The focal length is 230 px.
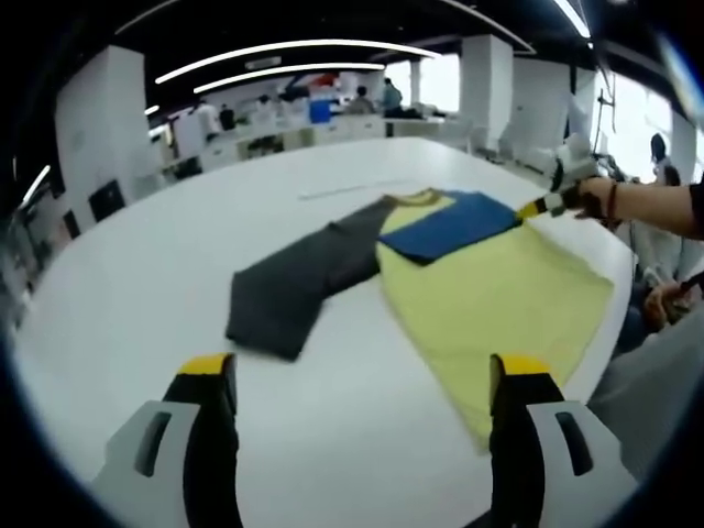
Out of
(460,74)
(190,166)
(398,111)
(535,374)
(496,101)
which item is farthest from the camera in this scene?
(460,74)

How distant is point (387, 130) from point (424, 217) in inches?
99.85

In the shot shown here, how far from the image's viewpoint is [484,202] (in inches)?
17.50

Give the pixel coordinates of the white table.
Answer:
[132, 275]

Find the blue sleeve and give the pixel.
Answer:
(451,220)

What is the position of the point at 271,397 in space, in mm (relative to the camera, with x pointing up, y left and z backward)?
(-123, 80, -172)

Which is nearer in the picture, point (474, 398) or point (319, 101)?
point (474, 398)

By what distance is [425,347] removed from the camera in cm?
20.8

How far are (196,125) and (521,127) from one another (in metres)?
5.03

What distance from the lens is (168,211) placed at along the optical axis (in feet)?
1.83

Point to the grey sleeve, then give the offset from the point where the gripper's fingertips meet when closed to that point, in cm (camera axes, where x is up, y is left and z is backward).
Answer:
(292, 286), offset (1.7, 8.4, -16.0)

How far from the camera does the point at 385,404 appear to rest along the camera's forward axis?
6.58 inches

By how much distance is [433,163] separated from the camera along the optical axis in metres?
0.70

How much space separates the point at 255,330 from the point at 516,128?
198.14 inches

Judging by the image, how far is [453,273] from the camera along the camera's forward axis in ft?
0.95

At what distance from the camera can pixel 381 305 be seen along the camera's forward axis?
25.7 centimetres

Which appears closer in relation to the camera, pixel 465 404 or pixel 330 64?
pixel 465 404

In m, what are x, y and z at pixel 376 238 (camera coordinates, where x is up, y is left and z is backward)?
(0.034, -0.025, -0.359)

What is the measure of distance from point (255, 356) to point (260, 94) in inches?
262.14

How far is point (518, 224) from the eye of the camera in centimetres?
37.8
